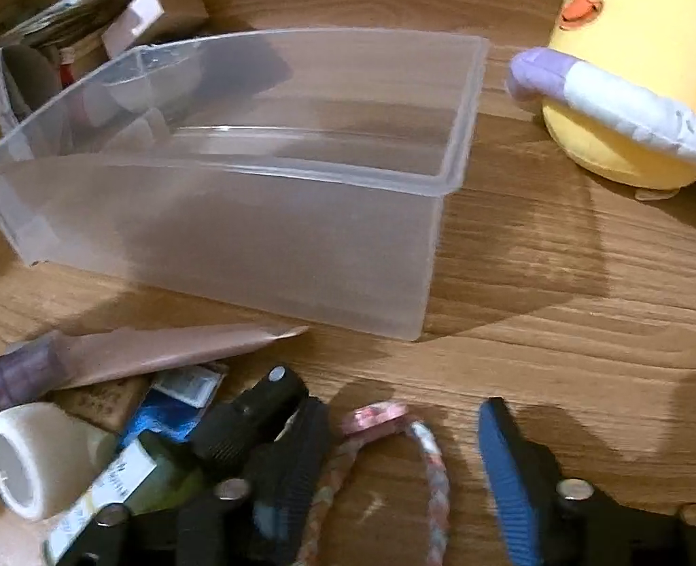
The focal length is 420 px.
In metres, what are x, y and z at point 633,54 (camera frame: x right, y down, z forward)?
(0.128, -0.111, 0.141)

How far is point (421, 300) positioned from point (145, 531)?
0.107 m

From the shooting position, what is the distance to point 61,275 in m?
0.208

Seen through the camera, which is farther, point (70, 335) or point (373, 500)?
point (70, 335)

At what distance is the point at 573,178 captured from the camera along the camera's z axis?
0.226 meters

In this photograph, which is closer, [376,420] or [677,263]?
[376,420]

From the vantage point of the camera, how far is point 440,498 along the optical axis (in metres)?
0.114

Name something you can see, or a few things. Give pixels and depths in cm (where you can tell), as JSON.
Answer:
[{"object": "green bottle", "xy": [136, 486], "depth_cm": 8.4}, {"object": "black cap", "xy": [252, 419], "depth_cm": 11.1}, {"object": "yellow bunny-eared plush", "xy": [658, 53], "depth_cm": 13.2}, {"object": "white tape roll", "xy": [26, 468]}, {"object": "clear plastic bin", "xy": [244, 236]}, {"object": "braided pink-and-white bracelet", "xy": [381, 535]}]

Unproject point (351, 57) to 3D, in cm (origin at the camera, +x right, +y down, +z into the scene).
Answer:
(-0.1, -13.8, 23.1)

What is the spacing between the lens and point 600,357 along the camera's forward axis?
14.2 cm

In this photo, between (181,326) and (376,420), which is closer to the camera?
(376,420)

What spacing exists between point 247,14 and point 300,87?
155mm

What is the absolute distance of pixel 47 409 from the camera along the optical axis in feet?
0.376

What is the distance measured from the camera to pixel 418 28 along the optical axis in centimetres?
30.2

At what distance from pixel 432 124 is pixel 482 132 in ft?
0.147

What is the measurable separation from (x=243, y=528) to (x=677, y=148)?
20.1cm

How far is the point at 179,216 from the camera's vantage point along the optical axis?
142mm

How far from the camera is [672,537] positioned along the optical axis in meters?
0.052
